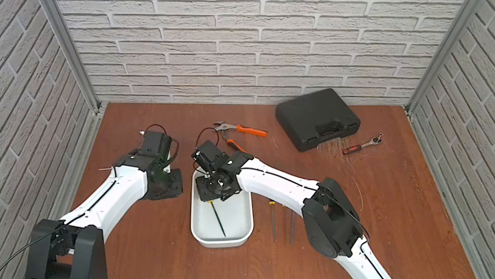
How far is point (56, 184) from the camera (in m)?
1.030
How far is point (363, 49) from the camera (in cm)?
108.9
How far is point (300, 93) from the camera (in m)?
1.235
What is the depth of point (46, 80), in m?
0.959
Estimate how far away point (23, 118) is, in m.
0.853
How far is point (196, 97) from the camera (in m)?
1.253
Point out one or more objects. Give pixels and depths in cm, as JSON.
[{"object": "red handled ratchet wrench", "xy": [353, 149], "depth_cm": 110.0}, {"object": "black plastic tool case", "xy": [310, 120], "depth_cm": 112.7}]
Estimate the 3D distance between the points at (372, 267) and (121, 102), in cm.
100.6
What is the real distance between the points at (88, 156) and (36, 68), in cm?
31.4
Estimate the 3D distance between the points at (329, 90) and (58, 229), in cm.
99.6
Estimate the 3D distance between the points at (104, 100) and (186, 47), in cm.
41.0
